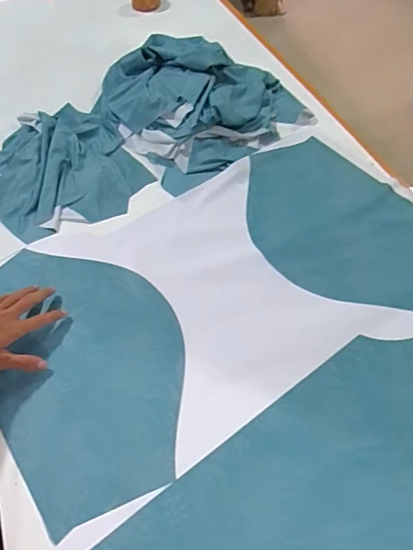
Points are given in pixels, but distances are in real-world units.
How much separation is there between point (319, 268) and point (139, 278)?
11.56 inches

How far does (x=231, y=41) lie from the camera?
1268 millimetres

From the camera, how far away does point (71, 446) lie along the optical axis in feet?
1.979

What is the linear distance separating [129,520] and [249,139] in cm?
68.6

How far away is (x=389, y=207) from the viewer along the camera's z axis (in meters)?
0.854

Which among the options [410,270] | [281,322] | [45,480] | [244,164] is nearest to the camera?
[45,480]

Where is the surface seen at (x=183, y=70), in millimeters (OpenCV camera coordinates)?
(-50, -419, 908)

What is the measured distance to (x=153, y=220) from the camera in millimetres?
812

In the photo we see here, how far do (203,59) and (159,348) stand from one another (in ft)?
1.942

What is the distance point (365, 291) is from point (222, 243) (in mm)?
232

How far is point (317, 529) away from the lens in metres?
0.581

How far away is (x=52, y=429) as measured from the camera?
613mm

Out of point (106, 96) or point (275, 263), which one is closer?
point (275, 263)

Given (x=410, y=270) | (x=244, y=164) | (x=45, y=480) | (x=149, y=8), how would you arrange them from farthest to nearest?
(x=149, y=8) → (x=244, y=164) → (x=410, y=270) → (x=45, y=480)

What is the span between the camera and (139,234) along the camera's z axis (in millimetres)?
800

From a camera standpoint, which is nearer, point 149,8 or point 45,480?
point 45,480

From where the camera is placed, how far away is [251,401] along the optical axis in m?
0.650

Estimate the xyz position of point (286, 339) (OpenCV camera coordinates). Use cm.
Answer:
(11.0, 8.9, 69.6)

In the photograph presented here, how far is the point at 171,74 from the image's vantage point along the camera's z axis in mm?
910

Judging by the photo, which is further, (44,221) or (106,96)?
(106,96)

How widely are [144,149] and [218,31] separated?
23.30 inches

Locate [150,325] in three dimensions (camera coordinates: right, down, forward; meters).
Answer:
(-0.089, 0.074, 0.703)

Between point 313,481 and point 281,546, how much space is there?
8.4cm
